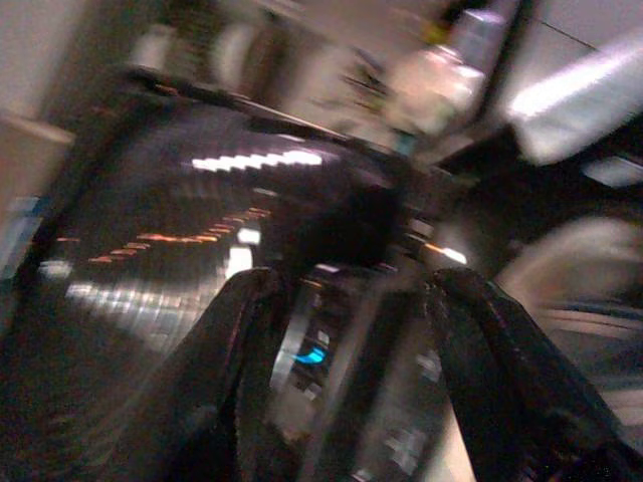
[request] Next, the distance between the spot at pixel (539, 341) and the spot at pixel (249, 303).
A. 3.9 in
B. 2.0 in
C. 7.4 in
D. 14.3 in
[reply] B.
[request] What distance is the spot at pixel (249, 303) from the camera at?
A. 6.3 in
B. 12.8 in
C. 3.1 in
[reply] C.
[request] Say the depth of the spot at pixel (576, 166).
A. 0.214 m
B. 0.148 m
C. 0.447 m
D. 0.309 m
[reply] D.
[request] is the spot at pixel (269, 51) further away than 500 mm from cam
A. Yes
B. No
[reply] A.
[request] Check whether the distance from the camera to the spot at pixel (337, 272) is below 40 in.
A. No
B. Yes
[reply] B.
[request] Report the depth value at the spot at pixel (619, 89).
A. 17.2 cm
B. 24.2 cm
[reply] B.
